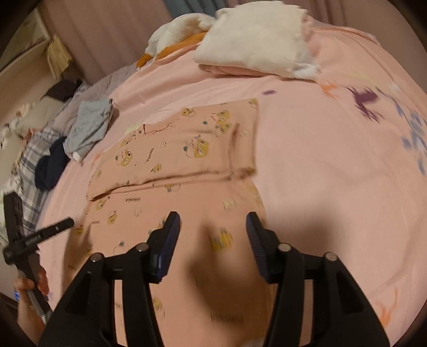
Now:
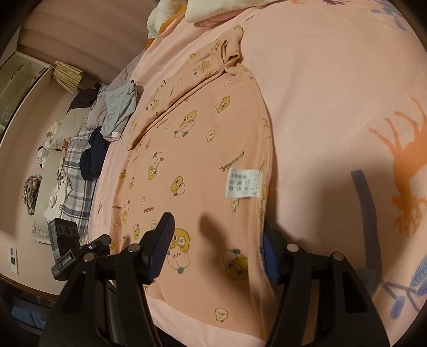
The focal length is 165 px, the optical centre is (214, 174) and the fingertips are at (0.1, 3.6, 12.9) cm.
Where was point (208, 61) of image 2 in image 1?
[207, 142]
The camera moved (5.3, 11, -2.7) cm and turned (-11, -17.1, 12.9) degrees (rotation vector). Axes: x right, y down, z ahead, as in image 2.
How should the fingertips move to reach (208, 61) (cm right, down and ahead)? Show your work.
Match in image 1: (207, 142)
Lens distortion: too large to triangulate
Estimated depth ≈ 24.2 cm
Right of the camera ≈ -1.1 cm
Down from the camera ≈ -20.2 cm
Offset = (right, down, depth) - fingertips = (-1.1, -20.2, 24.2) - (0.1, 3.6, 12.9) = (-1.2, -23.8, 11.3) cm
Between the fingers? no
